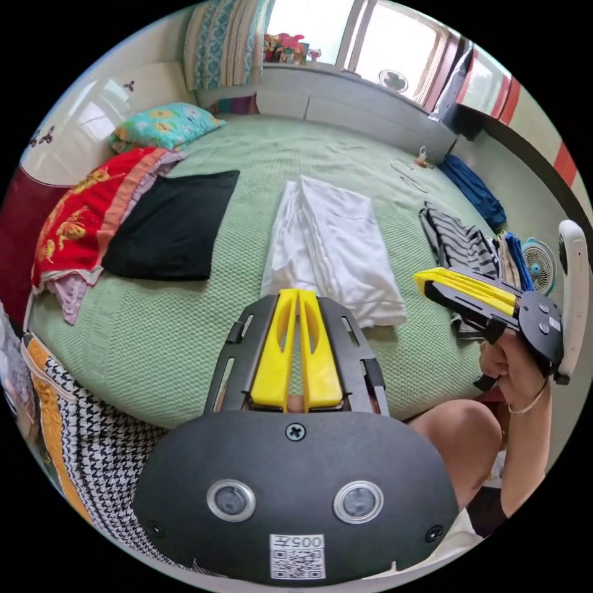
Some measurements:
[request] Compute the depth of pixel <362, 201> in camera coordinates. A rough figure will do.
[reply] Around 33 centimetres.
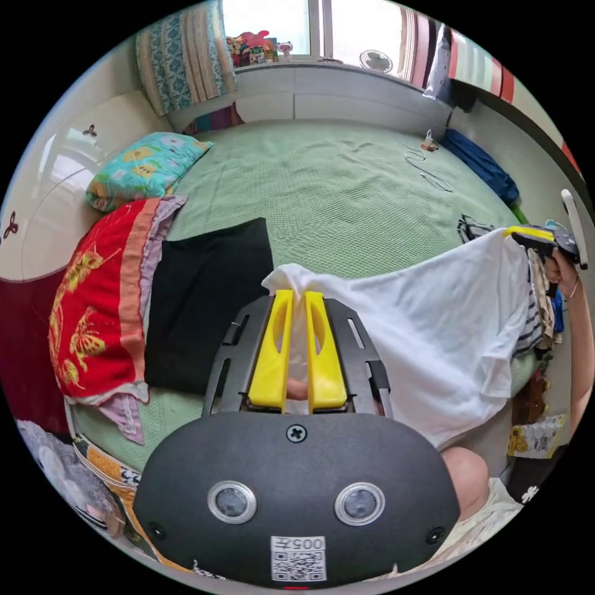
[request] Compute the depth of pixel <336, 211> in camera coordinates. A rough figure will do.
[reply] Around 34 centimetres.
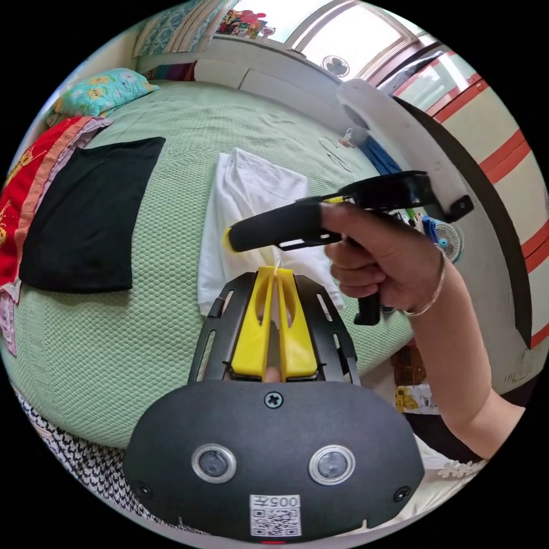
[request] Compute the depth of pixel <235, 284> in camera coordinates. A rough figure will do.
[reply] Around 10 centimetres.
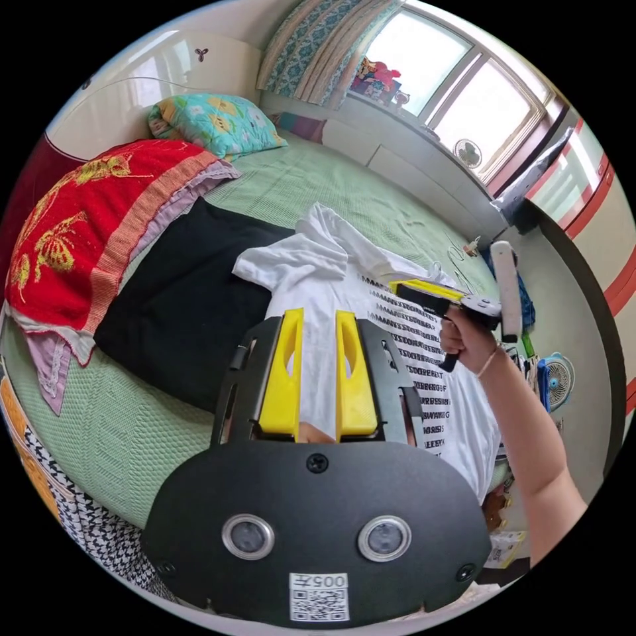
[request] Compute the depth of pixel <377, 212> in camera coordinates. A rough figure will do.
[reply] Around 54 centimetres.
